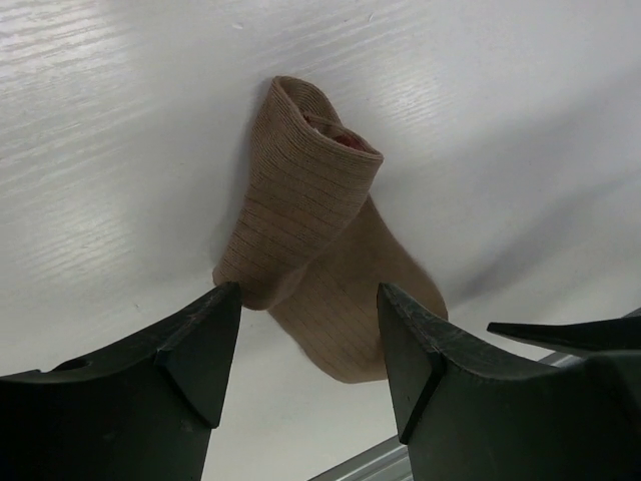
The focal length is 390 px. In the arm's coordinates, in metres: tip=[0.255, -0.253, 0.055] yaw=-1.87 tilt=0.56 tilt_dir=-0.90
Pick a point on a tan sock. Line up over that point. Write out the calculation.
Tan sock: pixel (310, 253)
Where the gripper would land: (296, 270)
Gap right in the image ≈ 0.006 m
Gap up in the image ≈ 0.008 m
Image right, in the arm's axes = (cos(yaw), sin(yaw)) = (cos(-1.87), sin(-1.87)) = (-0.295, -0.956)
Image up, in the arm's axes = (-sin(yaw), cos(yaw)) = (0.956, -0.295)
Move = gap right × image right + gap up × image up = 0.006 × (-0.295, -0.956) + 0.008 × (0.956, -0.295) = (0.006, -0.008) m
Goal = tip + move = (0.255, -0.253) + (0.006, -0.008) = (0.261, -0.261) m
Distance to move = √(0.006² + (-0.008)²) = 0.010 m
Lined up to begin with (within 0.02 m)? 0.010 < 0.02, so yes
